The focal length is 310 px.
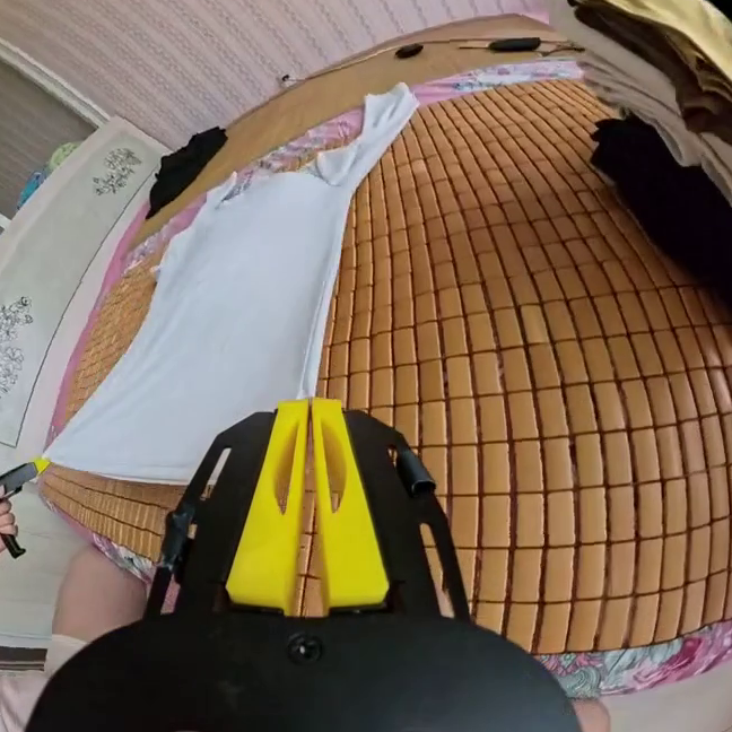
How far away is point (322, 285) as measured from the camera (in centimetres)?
33.5

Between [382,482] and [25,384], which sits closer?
[382,482]

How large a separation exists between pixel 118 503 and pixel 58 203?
50.43 inches

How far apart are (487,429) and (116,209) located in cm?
153.1

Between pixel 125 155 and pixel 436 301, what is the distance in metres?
1.648

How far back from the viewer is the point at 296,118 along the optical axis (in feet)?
2.395

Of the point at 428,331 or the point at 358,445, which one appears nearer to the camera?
the point at 358,445

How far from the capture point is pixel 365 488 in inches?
3.07

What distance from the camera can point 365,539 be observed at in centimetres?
6.5

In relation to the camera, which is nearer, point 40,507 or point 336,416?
point 336,416

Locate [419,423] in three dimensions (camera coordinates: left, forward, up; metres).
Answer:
(-0.041, 0.233, -0.041)

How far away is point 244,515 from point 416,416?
7.19 inches

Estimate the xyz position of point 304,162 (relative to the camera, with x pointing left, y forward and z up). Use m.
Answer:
(0.103, 0.545, 0.400)

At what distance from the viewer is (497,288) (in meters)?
0.255

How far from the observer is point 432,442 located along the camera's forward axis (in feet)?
0.727

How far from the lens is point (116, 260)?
3.070ft

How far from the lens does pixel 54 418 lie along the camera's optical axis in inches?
26.72

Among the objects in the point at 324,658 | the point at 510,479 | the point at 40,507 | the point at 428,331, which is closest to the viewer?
the point at 324,658

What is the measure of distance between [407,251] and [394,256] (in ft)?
0.046

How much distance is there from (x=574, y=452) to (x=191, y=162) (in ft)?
4.629

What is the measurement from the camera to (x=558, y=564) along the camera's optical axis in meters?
0.152

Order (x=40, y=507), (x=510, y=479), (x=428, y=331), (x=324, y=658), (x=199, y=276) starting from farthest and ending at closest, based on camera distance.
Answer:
1. (x=40, y=507)
2. (x=199, y=276)
3. (x=428, y=331)
4. (x=510, y=479)
5. (x=324, y=658)

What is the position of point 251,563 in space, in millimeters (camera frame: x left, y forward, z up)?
(23, 55, -42)
